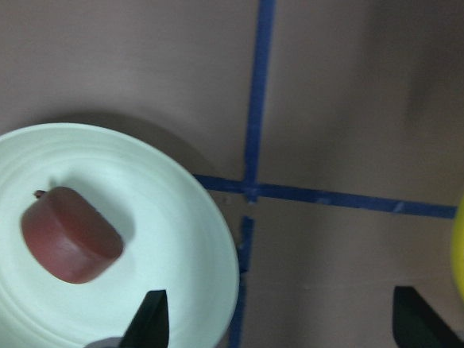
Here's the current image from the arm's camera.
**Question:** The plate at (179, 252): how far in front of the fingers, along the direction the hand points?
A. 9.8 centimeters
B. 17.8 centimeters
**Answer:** A.

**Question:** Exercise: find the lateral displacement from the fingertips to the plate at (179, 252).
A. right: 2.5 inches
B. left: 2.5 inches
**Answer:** B.

